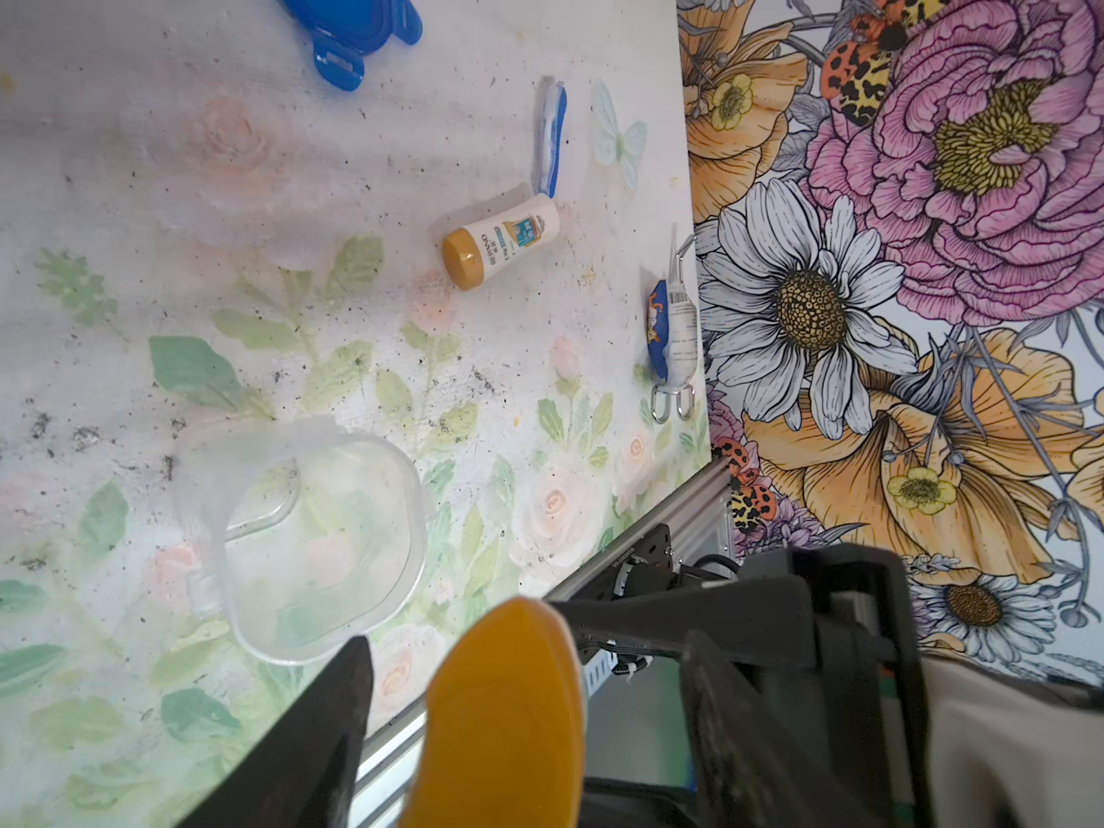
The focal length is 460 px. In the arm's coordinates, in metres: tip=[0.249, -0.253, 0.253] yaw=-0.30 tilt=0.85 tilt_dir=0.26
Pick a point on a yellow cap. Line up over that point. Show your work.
Yellow cap: pixel (502, 751)
Going straight down, the gripper lands at: (240, 475)
Offset right in the picture ≈ -0.024 m (as if seen from straight overhead; perspective puts the point's pixel right of the landing spot)
Offset up in the picture ≈ 0.005 m (as if seen from straight overhead; perspective puts the point's pixel below the landing spot)
Picture right, in the arm's axes = (cos(yaw), sin(yaw)) = (cos(-0.30), sin(-0.30)) = (0.955, -0.296)
Picture up, in the arm's axes = (-sin(yaw), cos(yaw)) = (0.296, 0.955)
Move = offset right * picture right + offset up * picture up = -0.024 * (0.955, -0.296) + 0.005 * (0.296, 0.955) = (-0.021, 0.012) m
Goal = tip + move = (0.249, -0.253) + (-0.021, 0.012) = (0.228, -0.241) m
Length of the move = sqrt((-0.021)^2 + 0.012^2) = 0.024 m
Lined up before the move (within 0.02 m)? 0.024 >= 0.02, so no
